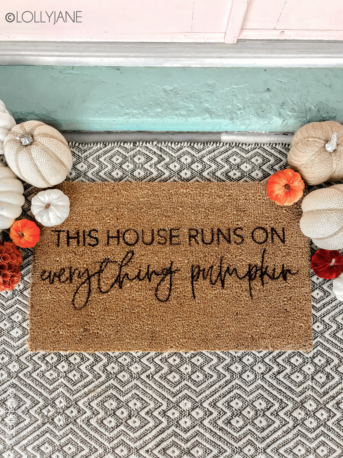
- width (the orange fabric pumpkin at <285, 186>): 0.10 meters
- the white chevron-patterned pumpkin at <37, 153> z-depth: 1.18 meters
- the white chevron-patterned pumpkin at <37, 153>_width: 0.18 meters
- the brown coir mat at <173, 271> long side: 0.75 meters
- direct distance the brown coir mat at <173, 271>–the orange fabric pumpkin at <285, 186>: 0.38 meters
